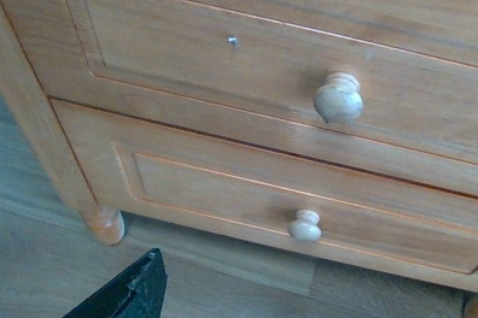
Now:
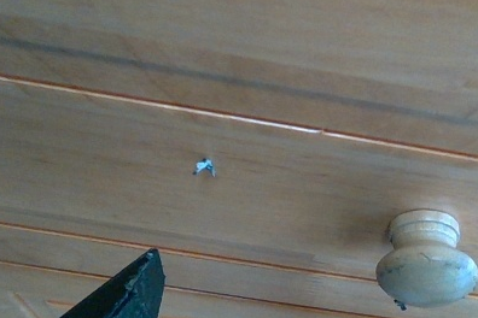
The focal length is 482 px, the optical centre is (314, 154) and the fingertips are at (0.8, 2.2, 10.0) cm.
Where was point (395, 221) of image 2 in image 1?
[326, 78]
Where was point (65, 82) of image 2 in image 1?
out of view
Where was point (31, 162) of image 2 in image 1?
[149, 39]
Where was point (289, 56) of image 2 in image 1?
out of view
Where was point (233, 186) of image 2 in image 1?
[246, 55]
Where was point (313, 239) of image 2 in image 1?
[287, 93]
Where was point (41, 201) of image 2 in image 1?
[149, 66]
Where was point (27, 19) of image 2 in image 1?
out of view
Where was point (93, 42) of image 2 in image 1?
out of view
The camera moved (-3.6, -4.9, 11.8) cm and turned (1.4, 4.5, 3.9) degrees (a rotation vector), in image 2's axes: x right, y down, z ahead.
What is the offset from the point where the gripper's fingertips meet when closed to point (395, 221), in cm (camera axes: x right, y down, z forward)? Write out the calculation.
Match in image 1: (326, 78)
Lens distortion: small
With the camera's turn undone = (326, 78) rotated by (-1.4, -4.5, -3.9) degrees = (283, 91)
Parallax in y = 91 − 221 = -130 px
Pixels from centre = 91 − 154 = -63 px
Depth = (focal length × move down − pixels from centre × move ahead) ÷ parallax = (482 × (-4.9) − (-63) × 11.8) ÷ (-130) = (-2361.8 − (-743.4)) ÷ (-130) = -1618.4 ÷ (-130) = 12.4 cm
Right of the camera = (x − centre x) × depth ÷ focal length = (395 − 314) × 12.4 ÷ 482 = 2.1 cm
Down from the camera = (y − centre y) × depth ÷ focal length = (221 − 154) × 12.4 ÷ 482 = 1.7 cm
Offset = (right, down, depth) − fingertips = (2.1, 1.7, 12.4) − (0.8, 2.2, 10.0) = (1.3, -0.5, 2.4) cm
If I closed now, would that point be between the fingertips? no
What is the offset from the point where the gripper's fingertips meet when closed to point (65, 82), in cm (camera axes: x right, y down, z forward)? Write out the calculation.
Match in image 1: out of view, so can't triangulate
Depth ≈ 9.6 cm
Right of the camera = (x − centre x) × depth ÷ focal length = (65 − 314) × 9.6 ÷ 482 = -5.0 cm
Down from the camera = (y − centre y) × depth ÷ focal length = (82 − 154) × 9.6 ÷ 482 = -1.4 cm
Offset = (right, down, depth) − fingertips = (-5.0, -1.4, 9.6) − (0.8, 2.2, 10.0) = (-5.8, -3.6, -0.4) cm
If I closed now, would that point be between the fingertips? no
